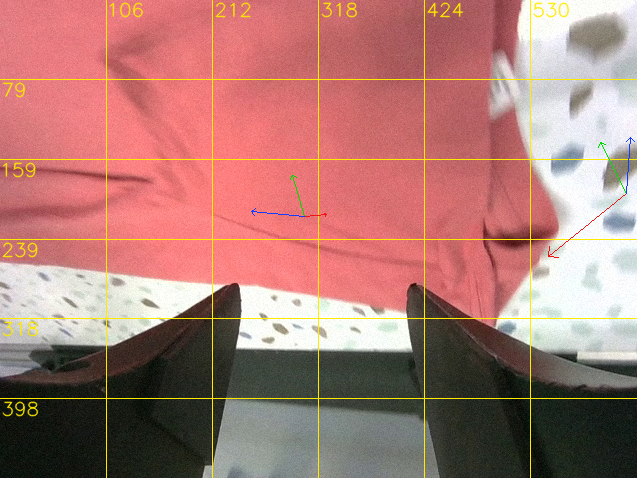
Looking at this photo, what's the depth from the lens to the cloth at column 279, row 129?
0.224 meters
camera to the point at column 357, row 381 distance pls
0.404 meters
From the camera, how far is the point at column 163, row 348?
0.085 meters
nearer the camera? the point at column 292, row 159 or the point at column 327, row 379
the point at column 292, row 159
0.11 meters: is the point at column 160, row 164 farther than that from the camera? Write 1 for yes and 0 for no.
1
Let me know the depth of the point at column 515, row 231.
0.231 meters
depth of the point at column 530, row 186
0.209 meters
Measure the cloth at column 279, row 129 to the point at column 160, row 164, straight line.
0.097 meters
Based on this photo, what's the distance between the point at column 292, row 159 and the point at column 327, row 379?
0.269 meters
